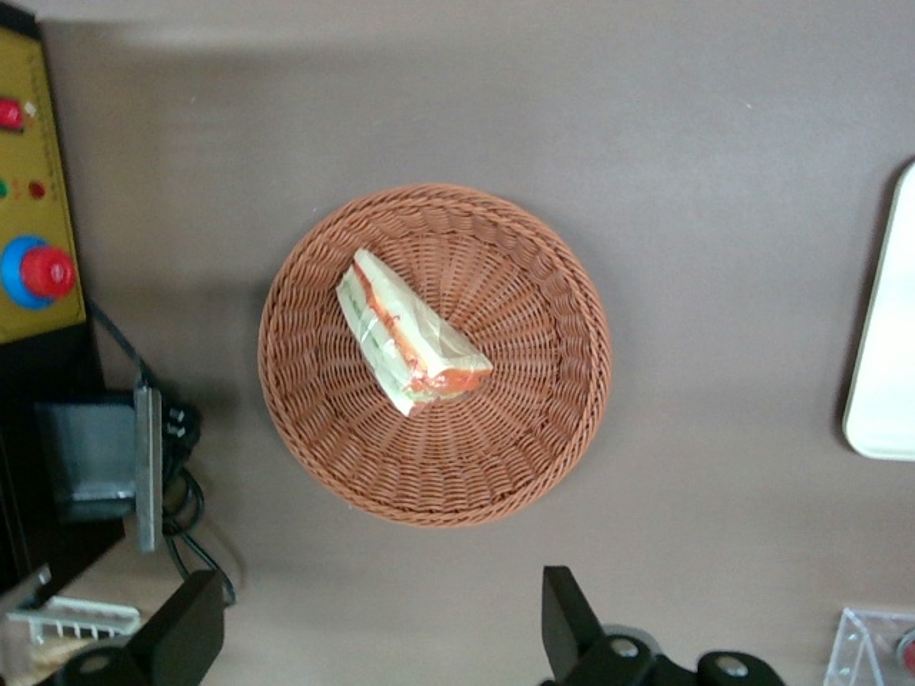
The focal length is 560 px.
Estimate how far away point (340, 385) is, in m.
0.509
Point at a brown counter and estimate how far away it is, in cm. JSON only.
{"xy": [716, 172], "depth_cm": 45.7}
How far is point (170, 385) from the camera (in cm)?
53.3
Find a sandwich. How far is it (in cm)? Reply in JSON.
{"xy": [406, 336], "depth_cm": 42.5}
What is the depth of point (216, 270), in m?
0.504
